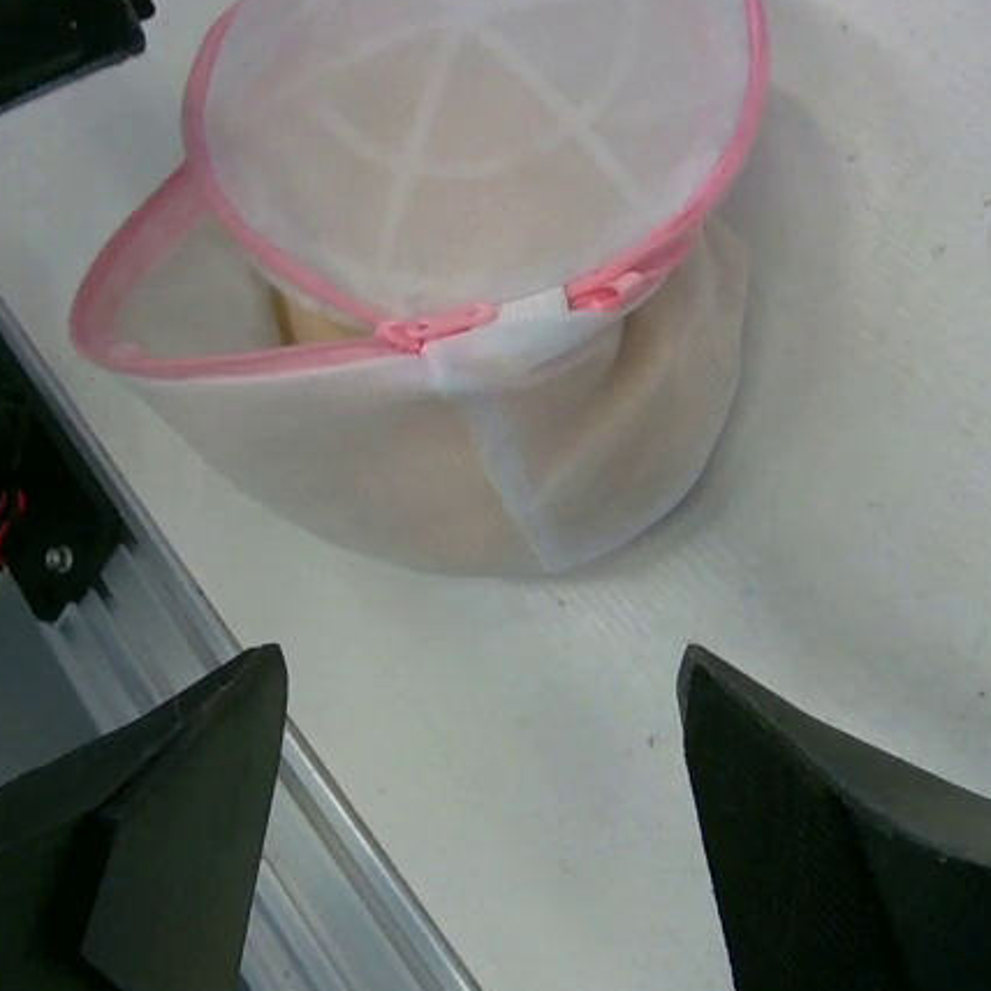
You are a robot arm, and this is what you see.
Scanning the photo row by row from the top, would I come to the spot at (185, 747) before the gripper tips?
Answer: No.
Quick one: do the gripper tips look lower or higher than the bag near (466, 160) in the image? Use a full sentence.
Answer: The gripper tips are lower in the image.
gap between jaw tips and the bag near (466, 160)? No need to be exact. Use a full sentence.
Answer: The separation between the fingertips and the bag near (466, 160) measures 14 cm.
